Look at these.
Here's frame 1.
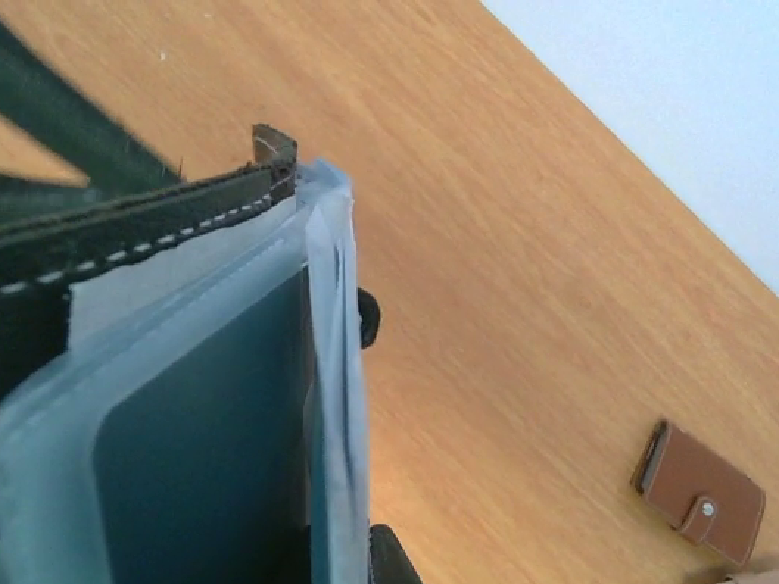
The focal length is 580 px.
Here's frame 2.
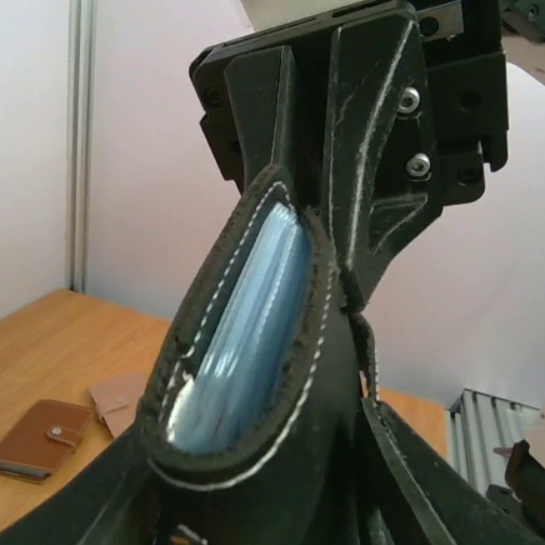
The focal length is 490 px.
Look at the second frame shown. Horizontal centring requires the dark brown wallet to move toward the right.
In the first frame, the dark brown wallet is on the right.
